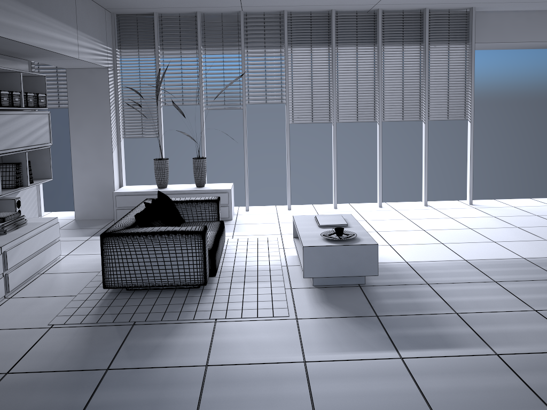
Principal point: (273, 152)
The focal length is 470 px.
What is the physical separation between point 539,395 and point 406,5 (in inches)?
222

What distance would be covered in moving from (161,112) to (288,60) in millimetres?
2083

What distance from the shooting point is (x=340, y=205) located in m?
7.63

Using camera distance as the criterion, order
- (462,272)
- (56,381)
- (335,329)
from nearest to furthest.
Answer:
(56,381), (335,329), (462,272)

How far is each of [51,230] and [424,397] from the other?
13.0 feet

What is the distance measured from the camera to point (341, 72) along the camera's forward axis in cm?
731

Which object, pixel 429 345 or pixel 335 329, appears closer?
pixel 429 345

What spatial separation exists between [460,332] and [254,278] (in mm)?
1845

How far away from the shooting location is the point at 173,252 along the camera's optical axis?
399cm

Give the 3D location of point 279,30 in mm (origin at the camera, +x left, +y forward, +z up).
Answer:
(-86, 7246, 1887)

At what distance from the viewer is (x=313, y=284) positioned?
416cm

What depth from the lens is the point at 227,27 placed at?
7.40 m

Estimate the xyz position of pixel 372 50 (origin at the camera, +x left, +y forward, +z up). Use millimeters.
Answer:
(-1530, 7308, 1588)

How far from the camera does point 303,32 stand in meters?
7.23

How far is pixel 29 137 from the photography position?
16.6 feet

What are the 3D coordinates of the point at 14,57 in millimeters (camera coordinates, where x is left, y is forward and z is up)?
(2949, 5354, 1078)

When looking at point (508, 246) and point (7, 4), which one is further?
point (508, 246)

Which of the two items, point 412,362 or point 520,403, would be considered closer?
point 520,403

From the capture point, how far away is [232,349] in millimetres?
3074

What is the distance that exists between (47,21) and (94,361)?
349 cm

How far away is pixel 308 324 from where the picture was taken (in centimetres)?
342

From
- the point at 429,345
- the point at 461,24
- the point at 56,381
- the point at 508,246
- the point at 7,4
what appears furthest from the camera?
the point at 461,24

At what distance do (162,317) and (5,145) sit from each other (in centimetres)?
242
